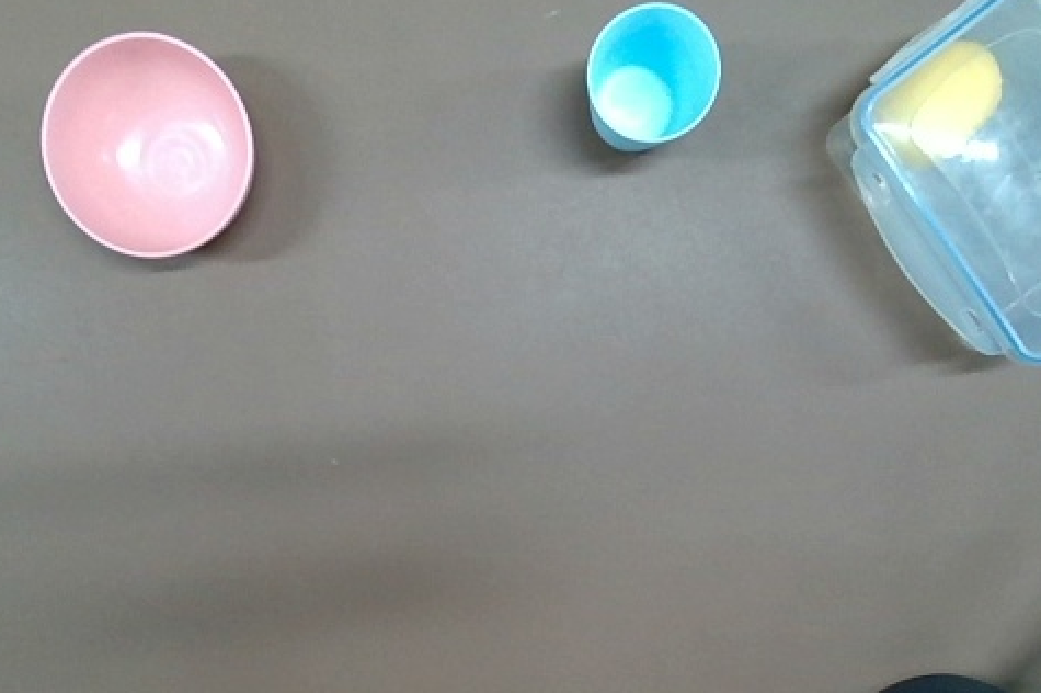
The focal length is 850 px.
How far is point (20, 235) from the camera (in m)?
0.592
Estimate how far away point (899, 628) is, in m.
0.619
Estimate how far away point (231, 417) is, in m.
0.609
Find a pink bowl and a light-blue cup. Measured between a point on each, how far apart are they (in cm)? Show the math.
Pink bowl: pixel (147, 130), depth ≈ 56.6 cm
Light-blue cup: pixel (654, 60), depth ≈ 54.2 cm
Difference across the image ≈ 33.7 cm
Depth difference = 56.6 - 54.2 = 2.4 cm
Distance = √(difference across the image² + depth difference²) = √(33.7² + 2.4²) = 33.8 cm
